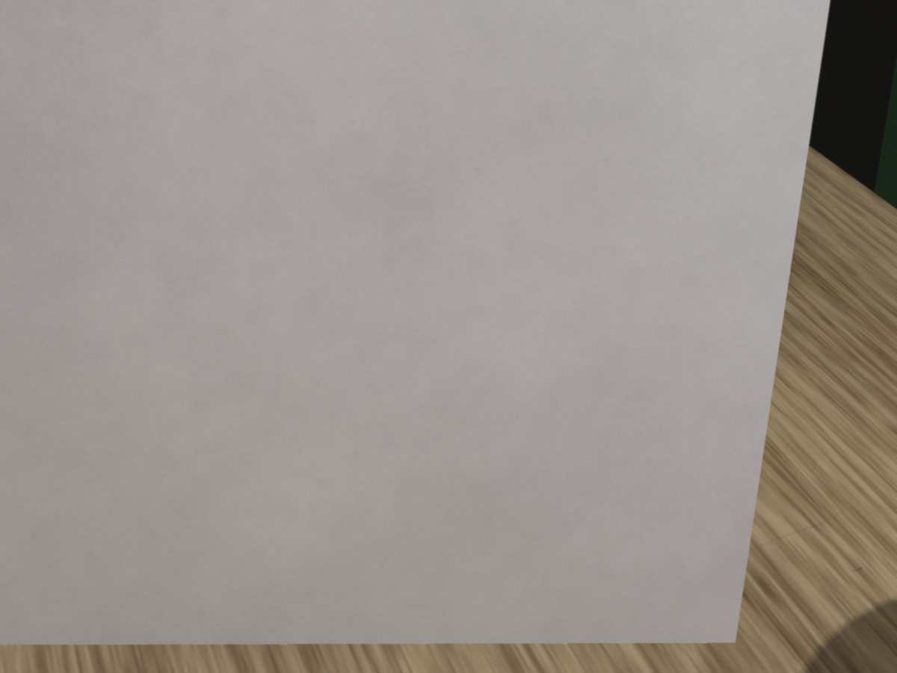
Pixel (555, 469): more than 30 cm from the lens or not?
A. Yes
B. No
Answer:
A. Yes
How far is pixel (564, 69) from me, looking through this camera?
A. 39.8 cm
B. 85.3 cm
C. 18.6 cm
Answer:
A. 39.8 cm
How far is pixel (602, 110) away from pixel (181, 407)?
A. 12.6 cm
B. 6.1 cm
Answer:
A. 12.6 cm
Give me the depth of pixel (460, 503).
A. 137.8 cm
B. 25.6 cm
C. 44.9 cm
D. 78.6 cm
Answer:
C. 44.9 cm
Find the distance between pixel (602, 110) and the camera.
A. 40.3 cm
B. 88.5 cm
Answer:
A. 40.3 cm
Report the depth value at pixel (587, 436).
A. 74.2 cm
B. 44.2 cm
Answer:
B. 44.2 cm
